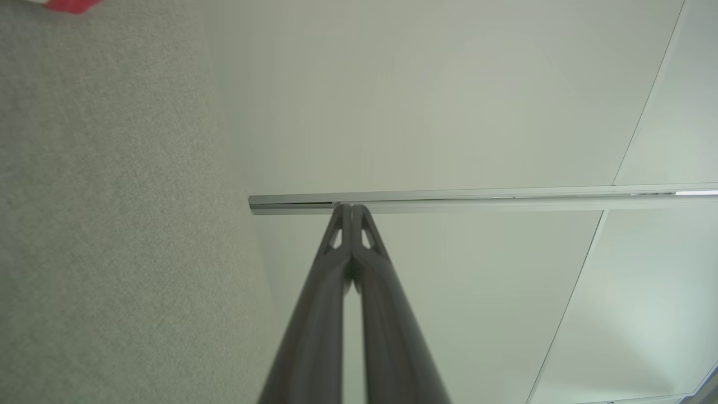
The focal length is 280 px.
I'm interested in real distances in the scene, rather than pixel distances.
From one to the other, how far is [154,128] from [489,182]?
0.65 metres

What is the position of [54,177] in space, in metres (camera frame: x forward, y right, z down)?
(0.137, -0.161, -0.009)

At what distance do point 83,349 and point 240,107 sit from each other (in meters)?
0.58

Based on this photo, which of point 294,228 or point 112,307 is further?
point 294,228

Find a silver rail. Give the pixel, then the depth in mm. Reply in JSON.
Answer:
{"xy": [477, 203], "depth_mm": 685}

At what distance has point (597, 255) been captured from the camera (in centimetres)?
73.4

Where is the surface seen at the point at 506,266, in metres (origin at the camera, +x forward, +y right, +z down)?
(0.759, 0.412, 0.202)

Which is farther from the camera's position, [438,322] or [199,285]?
[438,322]

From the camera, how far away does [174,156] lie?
0.782ft

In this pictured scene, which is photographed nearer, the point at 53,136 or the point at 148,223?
the point at 53,136

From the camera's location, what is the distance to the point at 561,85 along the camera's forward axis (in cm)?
55.3

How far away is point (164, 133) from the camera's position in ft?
0.74

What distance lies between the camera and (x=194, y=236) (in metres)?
0.26

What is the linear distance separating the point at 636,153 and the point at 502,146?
320 mm

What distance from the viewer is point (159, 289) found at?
8.27 inches

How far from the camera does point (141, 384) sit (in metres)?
0.18

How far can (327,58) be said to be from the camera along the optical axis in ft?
1.95

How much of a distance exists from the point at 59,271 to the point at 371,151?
60.3 centimetres
